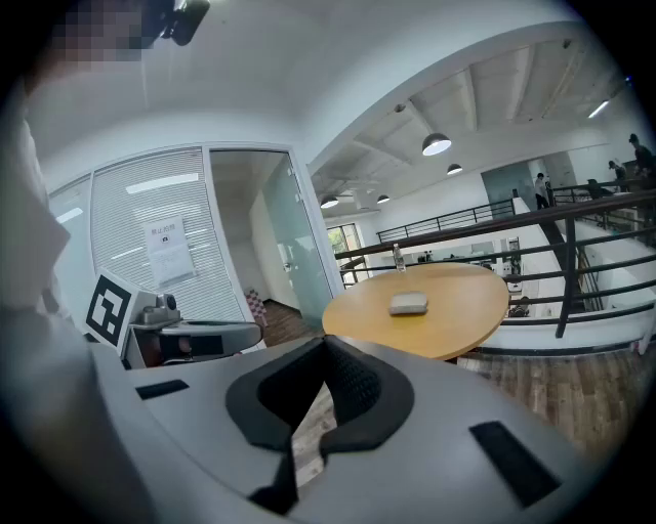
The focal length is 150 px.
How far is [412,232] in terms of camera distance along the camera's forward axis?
646.2cm

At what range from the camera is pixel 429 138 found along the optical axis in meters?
1.807

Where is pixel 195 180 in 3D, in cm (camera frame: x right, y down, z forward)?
(-110.8, -65.0, 97.5)

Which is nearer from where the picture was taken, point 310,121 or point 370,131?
point 310,121

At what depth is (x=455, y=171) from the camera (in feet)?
12.302

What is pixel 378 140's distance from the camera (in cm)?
367.8

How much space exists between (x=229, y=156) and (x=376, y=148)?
158.77 inches

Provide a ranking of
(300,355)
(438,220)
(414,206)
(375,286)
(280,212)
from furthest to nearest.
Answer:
1. (414,206)
2. (438,220)
3. (280,212)
4. (375,286)
5. (300,355)

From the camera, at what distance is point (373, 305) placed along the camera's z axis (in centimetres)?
78.8

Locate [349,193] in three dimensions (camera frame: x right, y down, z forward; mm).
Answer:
(654, -2017, 4614)

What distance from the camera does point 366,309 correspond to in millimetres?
775

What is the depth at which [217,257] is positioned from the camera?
107.6cm

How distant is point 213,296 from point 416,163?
7.359 metres

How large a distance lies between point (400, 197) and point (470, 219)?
3.104 meters

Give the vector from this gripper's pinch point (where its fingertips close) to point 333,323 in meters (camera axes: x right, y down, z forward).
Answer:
(0.035, 0.276, 0.632)

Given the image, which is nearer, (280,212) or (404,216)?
(280,212)

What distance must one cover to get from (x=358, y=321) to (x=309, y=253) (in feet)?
4.187

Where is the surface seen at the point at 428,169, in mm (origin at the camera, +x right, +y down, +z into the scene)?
(3985, -3520, 4991)

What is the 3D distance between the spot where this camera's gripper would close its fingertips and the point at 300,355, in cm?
2.8

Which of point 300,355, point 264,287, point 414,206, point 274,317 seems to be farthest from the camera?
point 414,206

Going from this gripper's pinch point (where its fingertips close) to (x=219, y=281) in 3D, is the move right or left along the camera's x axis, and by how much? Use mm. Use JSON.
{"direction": "left", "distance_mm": 845}

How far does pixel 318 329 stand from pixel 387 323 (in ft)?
6.093

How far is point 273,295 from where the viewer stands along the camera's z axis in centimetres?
423.2

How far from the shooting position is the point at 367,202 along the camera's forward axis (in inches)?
188.45

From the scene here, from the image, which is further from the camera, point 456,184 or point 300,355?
point 456,184

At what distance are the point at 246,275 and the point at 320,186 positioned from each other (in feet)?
12.057

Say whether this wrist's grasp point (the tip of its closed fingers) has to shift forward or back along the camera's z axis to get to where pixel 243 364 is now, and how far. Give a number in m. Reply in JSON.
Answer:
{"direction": "back", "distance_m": 0.047}
